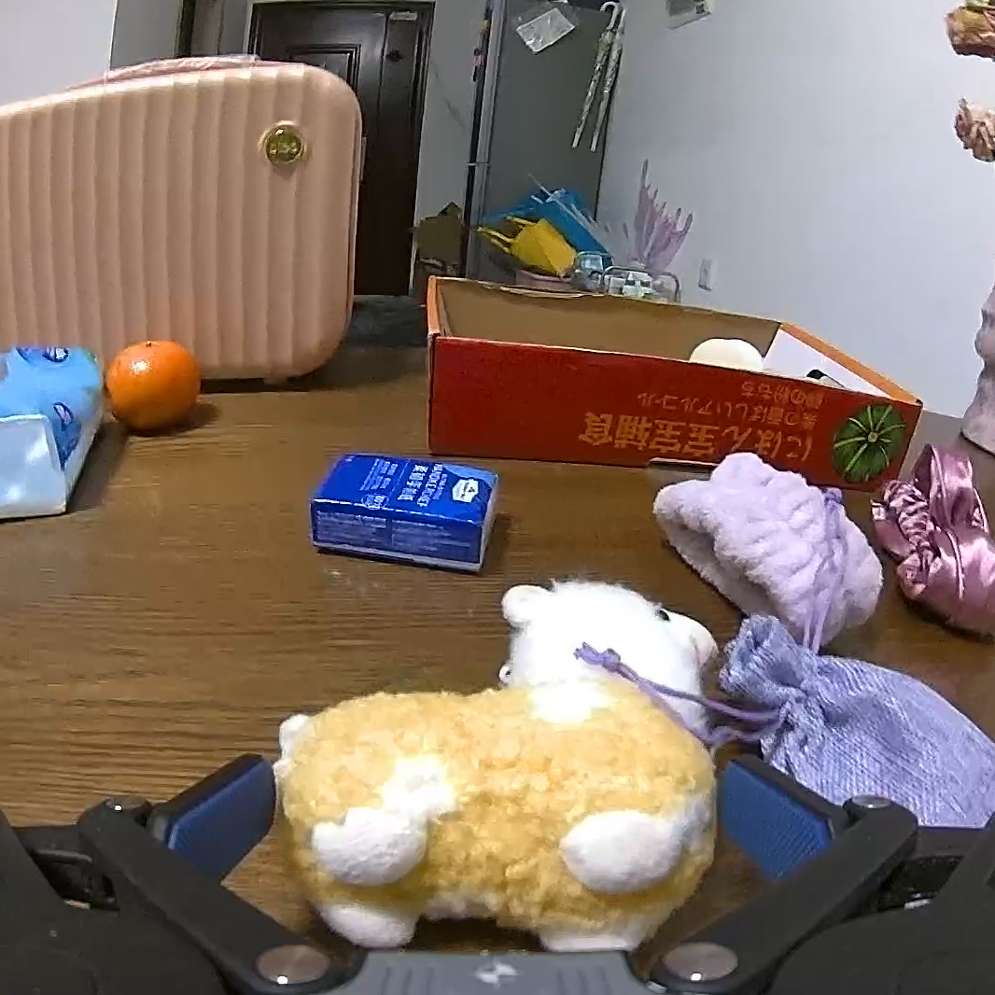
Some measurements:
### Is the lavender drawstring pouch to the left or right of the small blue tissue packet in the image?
right

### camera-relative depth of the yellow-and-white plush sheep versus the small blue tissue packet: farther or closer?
closer

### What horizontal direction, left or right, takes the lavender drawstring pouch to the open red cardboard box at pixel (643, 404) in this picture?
left

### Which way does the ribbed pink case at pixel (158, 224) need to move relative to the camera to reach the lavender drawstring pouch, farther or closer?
closer

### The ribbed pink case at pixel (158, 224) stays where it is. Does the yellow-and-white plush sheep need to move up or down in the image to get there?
up

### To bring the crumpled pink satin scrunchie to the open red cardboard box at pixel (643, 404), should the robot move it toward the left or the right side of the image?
left

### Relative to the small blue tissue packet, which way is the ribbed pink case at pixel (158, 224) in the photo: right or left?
left

